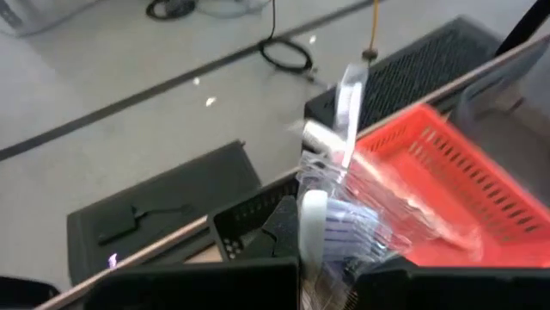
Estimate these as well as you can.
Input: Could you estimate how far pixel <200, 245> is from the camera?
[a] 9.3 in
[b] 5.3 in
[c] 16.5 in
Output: [a] 9.3 in
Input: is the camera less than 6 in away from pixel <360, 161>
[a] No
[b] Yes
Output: [a] No
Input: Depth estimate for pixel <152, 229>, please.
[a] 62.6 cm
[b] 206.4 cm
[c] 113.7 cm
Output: [a] 62.6 cm
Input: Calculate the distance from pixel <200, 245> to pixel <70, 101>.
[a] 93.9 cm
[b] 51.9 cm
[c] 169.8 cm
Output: [c] 169.8 cm
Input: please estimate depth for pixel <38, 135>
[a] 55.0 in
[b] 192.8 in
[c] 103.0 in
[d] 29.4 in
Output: [a] 55.0 in
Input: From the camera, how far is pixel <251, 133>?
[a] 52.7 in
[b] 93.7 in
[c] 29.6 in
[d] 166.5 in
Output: [a] 52.7 in
